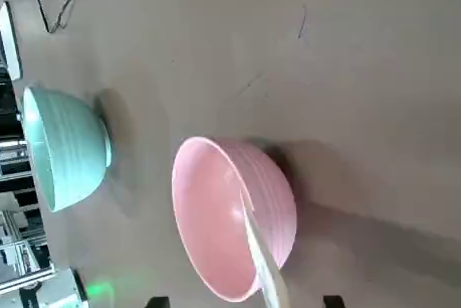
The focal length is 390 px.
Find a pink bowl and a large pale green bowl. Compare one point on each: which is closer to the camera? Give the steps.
Pink bowl: at (213, 169), depth ≈ 31.8 cm
Large pale green bowl: at (68, 139), depth ≈ 54.9 cm
Comparison: 31.8 < 54.9
Closer: pink bowl
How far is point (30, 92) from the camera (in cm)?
55.8
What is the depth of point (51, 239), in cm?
154.5
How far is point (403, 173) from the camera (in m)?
0.212
